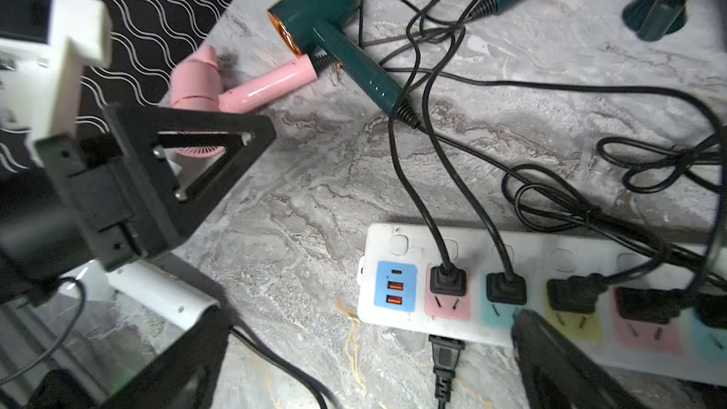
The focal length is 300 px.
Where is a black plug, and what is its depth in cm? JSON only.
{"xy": [571, 294], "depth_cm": 20.2}
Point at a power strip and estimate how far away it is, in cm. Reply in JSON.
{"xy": [694, 361], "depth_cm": 18.4}
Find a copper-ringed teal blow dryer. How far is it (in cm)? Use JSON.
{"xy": [310, 15], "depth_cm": 39.7}
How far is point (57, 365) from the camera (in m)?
0.330
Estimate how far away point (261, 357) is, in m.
0.276
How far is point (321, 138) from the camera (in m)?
0.371
